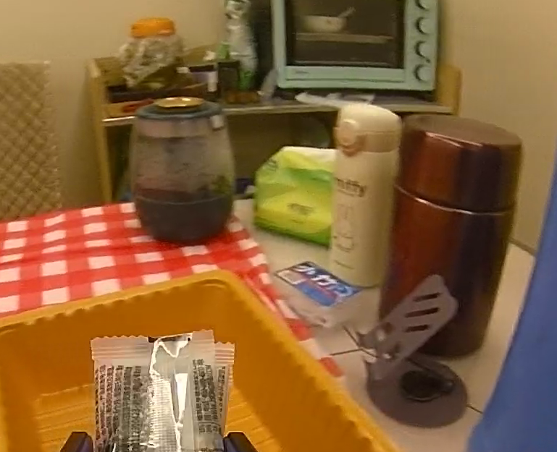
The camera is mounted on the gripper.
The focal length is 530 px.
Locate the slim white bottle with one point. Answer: <362, 184>
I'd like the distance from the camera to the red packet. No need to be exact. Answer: No red packet in view, so I can't say.
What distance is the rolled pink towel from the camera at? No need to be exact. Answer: There isn't a rolled pink towel in this view.
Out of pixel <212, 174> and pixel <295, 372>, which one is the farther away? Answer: pixel <212, 174>
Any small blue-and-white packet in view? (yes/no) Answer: yes
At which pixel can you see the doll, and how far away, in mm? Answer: This image doesn't seem to have a doll in it.
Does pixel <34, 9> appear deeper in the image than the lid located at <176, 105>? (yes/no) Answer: yes
